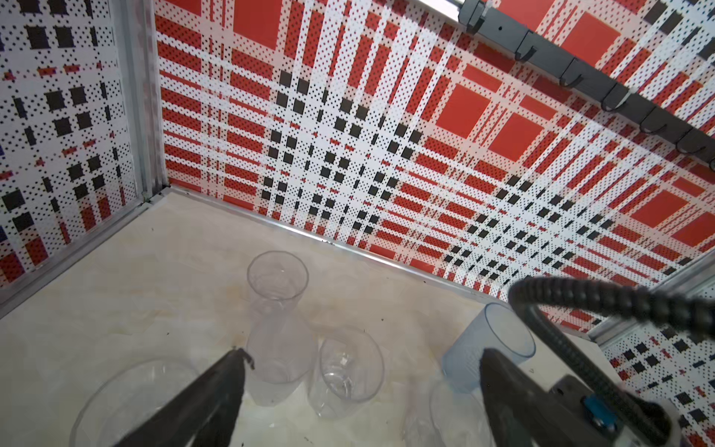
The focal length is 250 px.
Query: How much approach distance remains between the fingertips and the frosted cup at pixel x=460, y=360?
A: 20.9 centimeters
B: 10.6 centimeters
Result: A
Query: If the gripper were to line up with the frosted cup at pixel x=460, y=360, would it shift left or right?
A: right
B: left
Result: A
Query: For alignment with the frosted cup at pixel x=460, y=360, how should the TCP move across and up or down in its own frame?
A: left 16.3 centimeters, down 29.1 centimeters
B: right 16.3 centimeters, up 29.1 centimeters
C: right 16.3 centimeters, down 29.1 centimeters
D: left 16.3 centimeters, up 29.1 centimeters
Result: C
